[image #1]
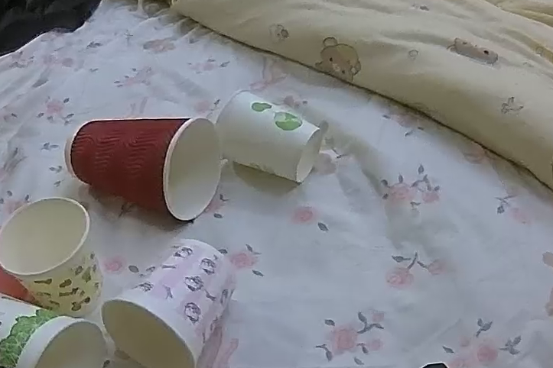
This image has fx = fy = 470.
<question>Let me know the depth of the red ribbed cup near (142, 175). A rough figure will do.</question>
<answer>37 centimetres or so.</answer>
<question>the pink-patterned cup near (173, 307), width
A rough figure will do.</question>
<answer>Just about 6 centimetres.</answer>
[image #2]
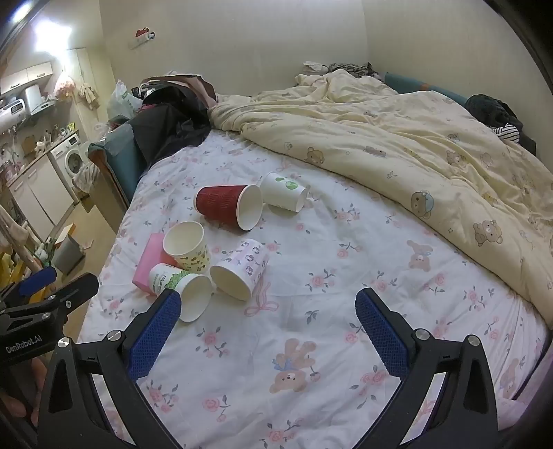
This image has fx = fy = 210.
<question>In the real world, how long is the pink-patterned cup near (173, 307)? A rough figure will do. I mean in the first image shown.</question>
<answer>9 centimetres, roughly.</answer>
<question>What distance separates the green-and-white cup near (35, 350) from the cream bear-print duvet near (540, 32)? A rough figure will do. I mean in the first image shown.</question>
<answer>About 63 centimetres, straight-line.</answer>
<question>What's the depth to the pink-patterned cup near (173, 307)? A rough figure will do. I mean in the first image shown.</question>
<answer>Approximately 27 centimetres.</answer>
